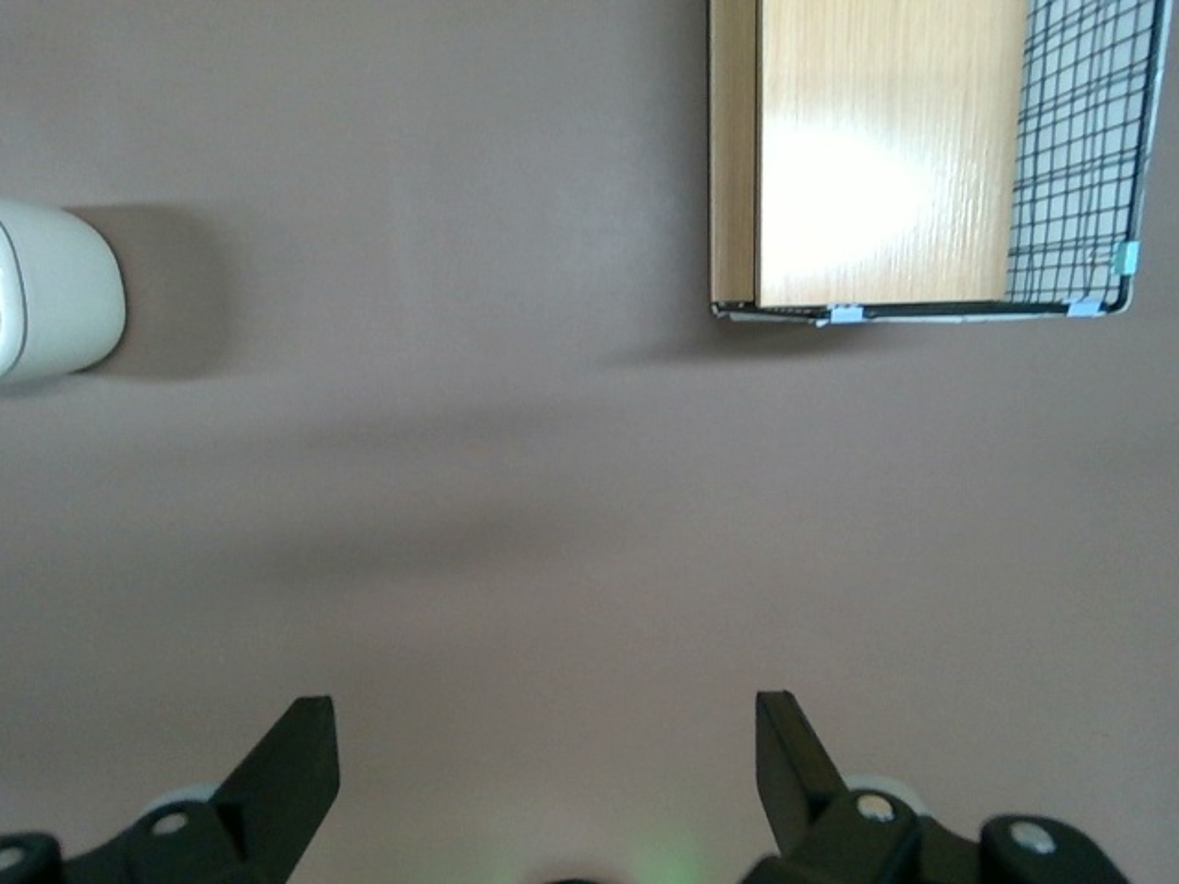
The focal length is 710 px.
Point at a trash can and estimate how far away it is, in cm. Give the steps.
Position in the image: (63, 304)
Endpoints: (62, 212), (62, 372)
Apparent size = 372 - 212 = 160 px
Real size ≈ 11.6 cm
Distance = focal length · real size / apparent size = 710 · 11.6 / 160 = 51.5 cm
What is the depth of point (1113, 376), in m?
0.61
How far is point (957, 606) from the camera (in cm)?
64.9
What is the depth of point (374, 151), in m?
0.56
